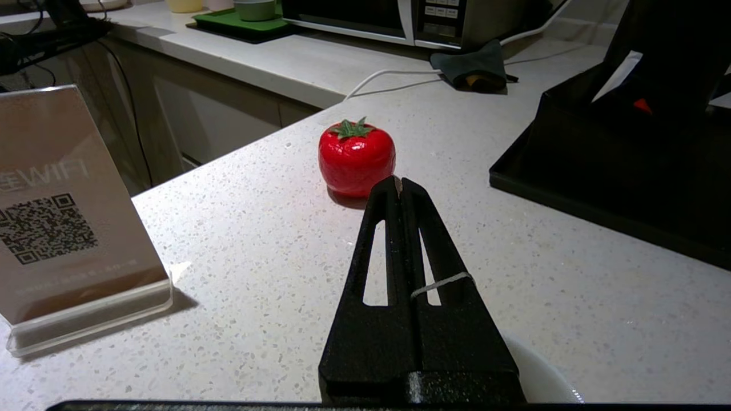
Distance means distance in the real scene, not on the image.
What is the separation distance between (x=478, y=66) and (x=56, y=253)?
0.58 meters

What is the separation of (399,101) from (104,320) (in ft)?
1.49

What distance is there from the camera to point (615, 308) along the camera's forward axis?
0.27m

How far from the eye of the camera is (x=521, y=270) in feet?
0.98

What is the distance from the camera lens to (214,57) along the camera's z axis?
76.6 centimetres

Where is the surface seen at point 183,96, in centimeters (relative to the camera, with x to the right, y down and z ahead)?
(-49.2, -30.8, 98.8)

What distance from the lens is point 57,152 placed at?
0.670ft

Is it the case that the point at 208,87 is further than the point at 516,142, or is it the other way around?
the point at 208,87

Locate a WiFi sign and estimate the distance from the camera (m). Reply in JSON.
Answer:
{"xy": [63, 217], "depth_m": 0.225}

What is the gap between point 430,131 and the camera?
0.49m

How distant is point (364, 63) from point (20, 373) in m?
0.65

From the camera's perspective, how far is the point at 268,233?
337 millimetres

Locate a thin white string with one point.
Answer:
(442,282)

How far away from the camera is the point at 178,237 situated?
33.3cm

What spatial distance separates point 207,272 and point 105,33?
1077 mm

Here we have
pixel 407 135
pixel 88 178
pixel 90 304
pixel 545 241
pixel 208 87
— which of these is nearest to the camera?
pixel 88 178

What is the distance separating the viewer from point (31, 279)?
0.784ft

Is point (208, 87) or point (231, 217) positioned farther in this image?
point (208, 87)

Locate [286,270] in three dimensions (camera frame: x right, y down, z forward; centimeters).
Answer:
(-6.5, 4.8, 30.0)
